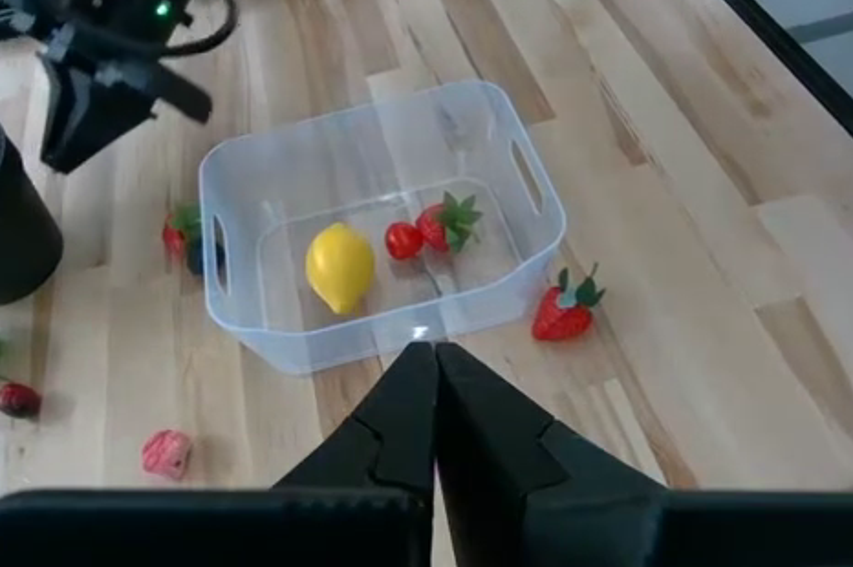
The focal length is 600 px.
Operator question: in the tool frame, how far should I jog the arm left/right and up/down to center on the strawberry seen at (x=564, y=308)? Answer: 9.2 centimetres to the right, 8.4 centimetres down
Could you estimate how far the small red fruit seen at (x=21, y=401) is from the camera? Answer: About 36.3 centimetres
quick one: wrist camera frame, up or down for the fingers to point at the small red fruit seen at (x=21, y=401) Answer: Down
